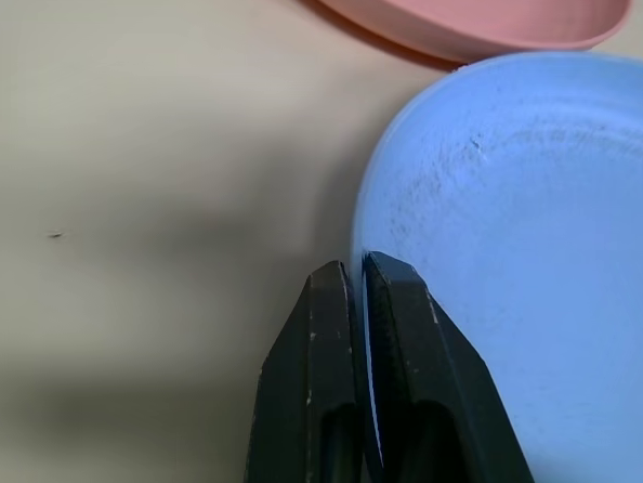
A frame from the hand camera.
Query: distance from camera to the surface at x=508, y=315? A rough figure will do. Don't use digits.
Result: Eleven centimetres.
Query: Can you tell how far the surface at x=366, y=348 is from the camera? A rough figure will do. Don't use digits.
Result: Eight centimetres.
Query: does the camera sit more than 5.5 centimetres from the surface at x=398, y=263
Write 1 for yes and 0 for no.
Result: 1
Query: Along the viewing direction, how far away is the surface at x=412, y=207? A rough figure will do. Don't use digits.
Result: Twelve centimetres.
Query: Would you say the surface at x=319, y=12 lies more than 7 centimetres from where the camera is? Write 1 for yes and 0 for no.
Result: 1
